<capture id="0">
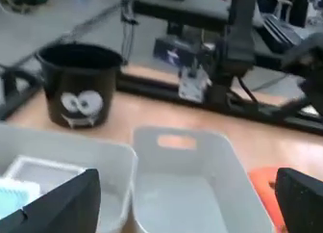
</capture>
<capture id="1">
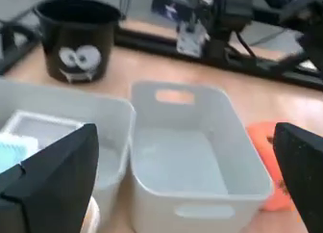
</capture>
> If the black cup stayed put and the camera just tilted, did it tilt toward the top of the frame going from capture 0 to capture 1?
No
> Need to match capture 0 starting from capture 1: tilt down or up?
Up
